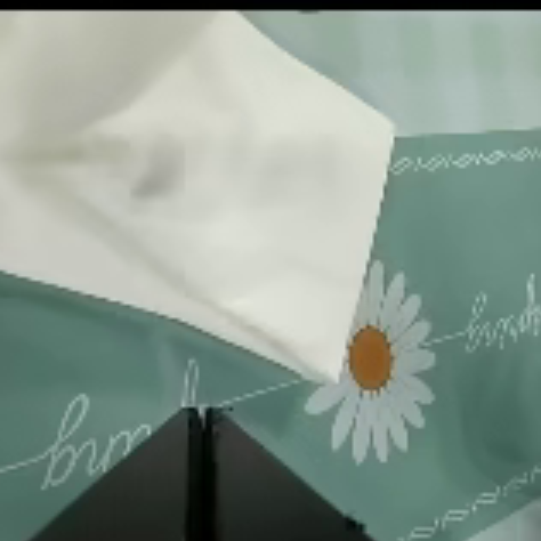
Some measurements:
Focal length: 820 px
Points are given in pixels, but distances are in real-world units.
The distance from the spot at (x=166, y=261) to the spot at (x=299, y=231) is 9.4 centimetres.
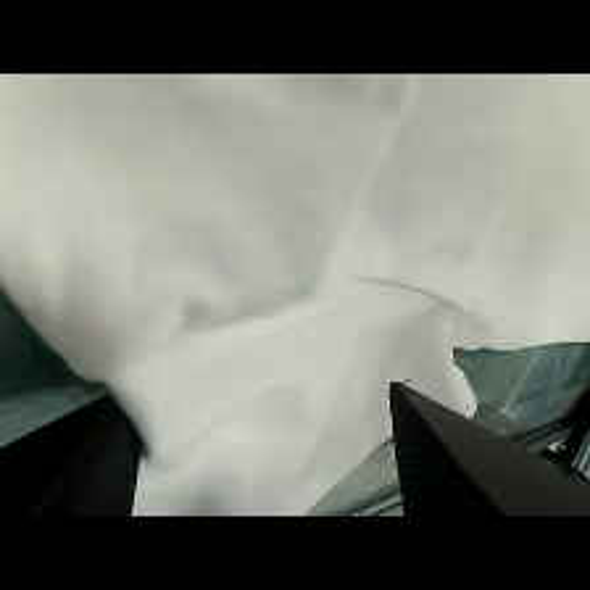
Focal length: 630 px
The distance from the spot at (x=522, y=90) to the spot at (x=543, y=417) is 39.0 centimetres.
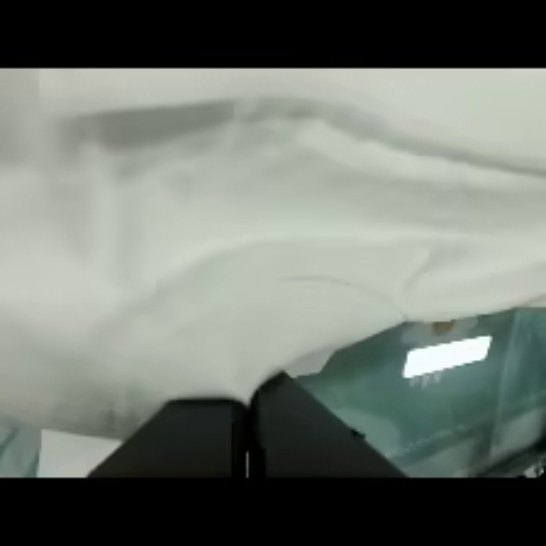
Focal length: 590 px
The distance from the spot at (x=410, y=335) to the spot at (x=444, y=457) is 17.6 centimetres.
